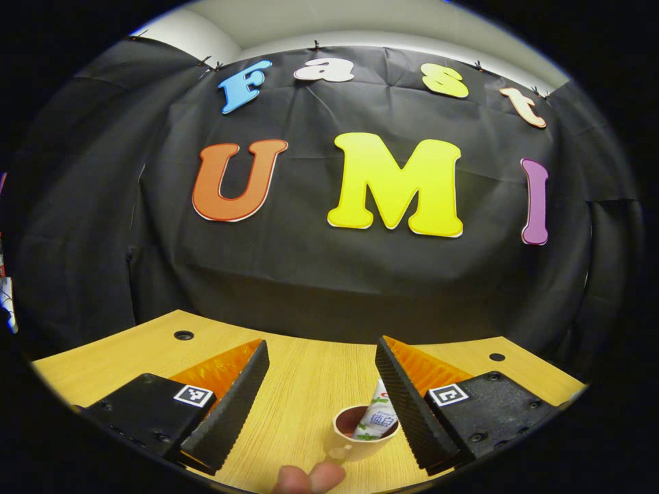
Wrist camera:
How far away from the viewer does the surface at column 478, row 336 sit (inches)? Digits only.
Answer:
19.0
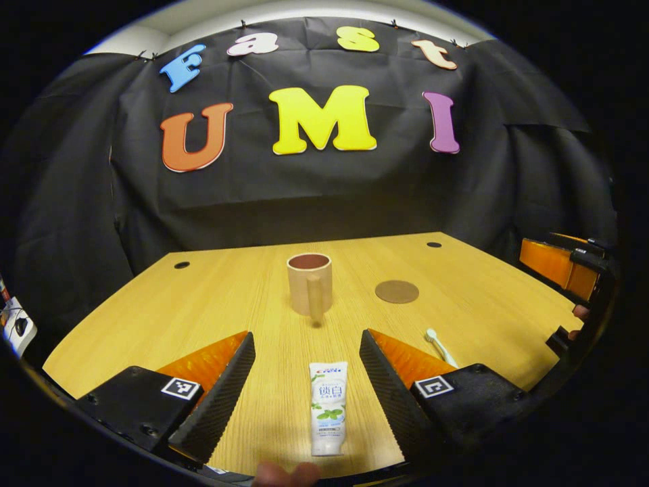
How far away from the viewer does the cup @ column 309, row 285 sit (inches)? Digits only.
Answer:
11.9
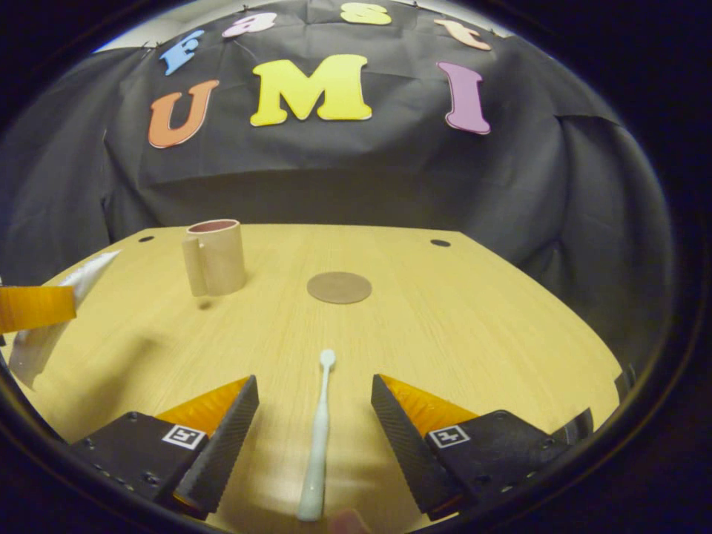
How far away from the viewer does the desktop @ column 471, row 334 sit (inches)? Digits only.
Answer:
9.2
